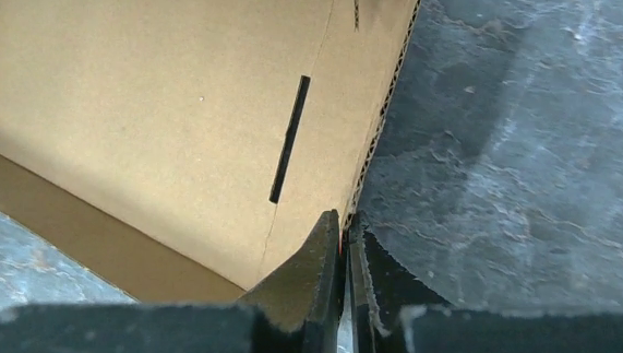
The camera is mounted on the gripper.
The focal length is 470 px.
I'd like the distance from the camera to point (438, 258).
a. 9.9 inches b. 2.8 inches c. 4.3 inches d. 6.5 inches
d
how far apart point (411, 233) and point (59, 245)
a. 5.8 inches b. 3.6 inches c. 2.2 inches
a
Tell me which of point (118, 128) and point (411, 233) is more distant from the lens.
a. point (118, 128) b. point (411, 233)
a
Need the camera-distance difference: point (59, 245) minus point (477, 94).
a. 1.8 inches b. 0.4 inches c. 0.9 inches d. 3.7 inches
a
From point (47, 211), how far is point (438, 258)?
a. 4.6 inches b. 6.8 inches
b
